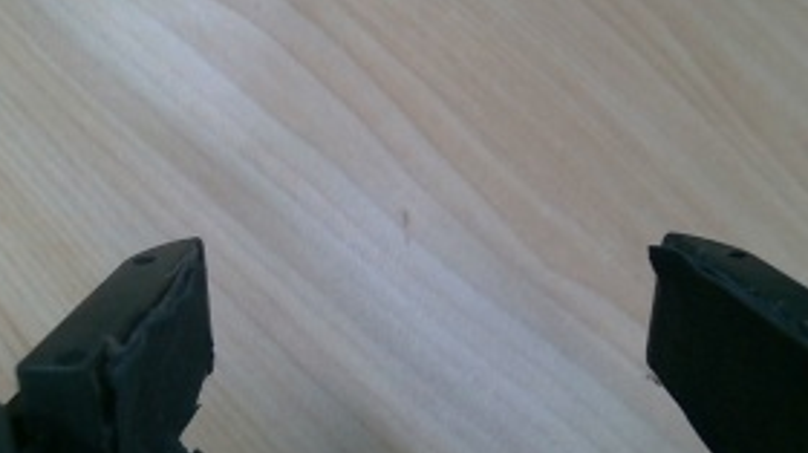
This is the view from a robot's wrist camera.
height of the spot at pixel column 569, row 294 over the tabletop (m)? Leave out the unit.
0.000
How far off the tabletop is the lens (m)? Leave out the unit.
0.142
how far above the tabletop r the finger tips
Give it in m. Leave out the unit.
0.043
